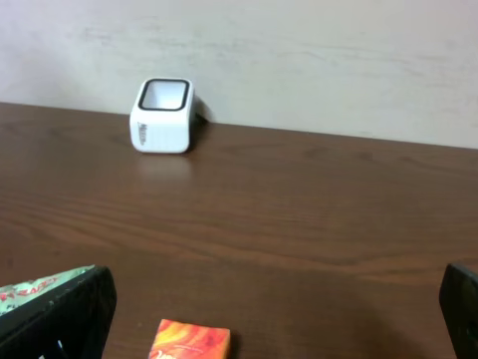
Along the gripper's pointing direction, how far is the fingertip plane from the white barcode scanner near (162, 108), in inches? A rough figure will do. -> 16 in
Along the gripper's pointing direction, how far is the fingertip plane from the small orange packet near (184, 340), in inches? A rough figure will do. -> 3 in
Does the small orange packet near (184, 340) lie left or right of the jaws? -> left
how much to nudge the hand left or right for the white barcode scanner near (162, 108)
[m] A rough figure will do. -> left 0.17 m
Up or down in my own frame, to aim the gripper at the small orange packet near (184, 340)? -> down
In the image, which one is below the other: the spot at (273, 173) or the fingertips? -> the fingertips
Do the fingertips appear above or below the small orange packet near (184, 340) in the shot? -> above
